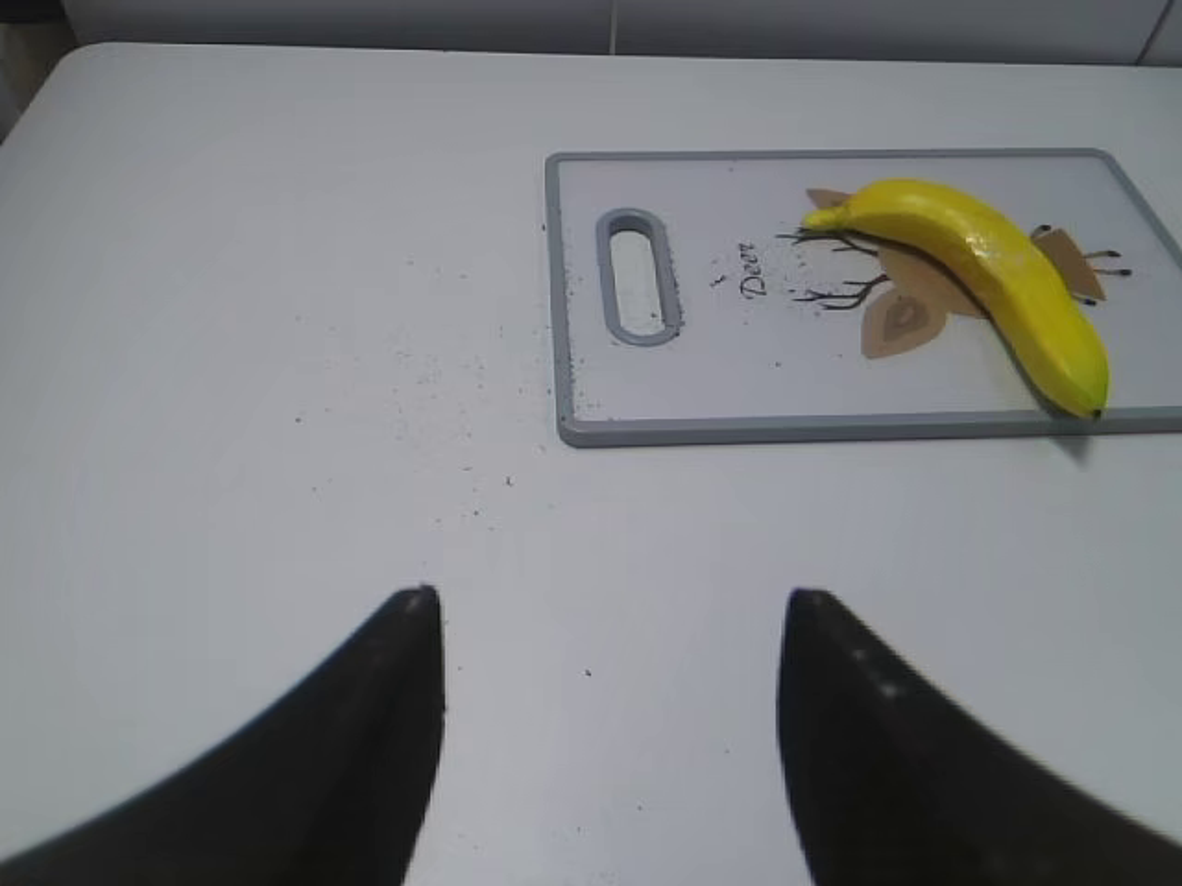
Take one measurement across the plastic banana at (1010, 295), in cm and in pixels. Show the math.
True size: about 16.2 cm
Edge pixels: (860, 190), (1108, 365)
Size in pixels = sqrt((1108 - 860)^2 + (365 - 190)^2) = 304 px
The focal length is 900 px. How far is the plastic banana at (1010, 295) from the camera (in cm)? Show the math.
Distance from the camera = focal length * true size / size in pixels = 900 * 16.2 / 304 = 48.0 cm
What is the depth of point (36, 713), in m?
0.338
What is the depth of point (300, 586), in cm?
37.6
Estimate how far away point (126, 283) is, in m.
0.484
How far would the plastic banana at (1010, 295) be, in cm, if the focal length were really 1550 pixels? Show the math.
Distance from the camera = focal length * true size / size in pixels = 1550 * 16.2 / 304 = 82.6 cm
